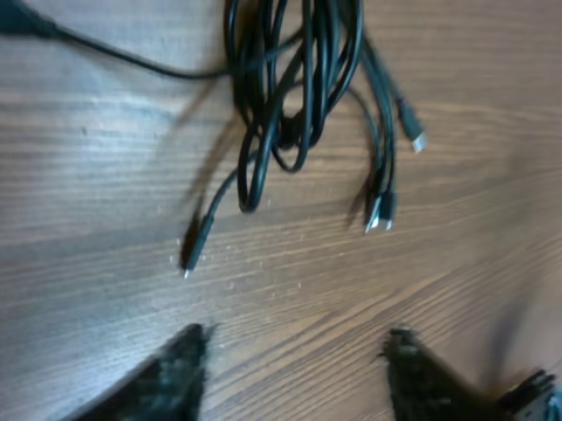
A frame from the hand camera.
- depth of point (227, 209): 24 cm.
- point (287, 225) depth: 27 cm.
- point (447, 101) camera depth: 33 cm.
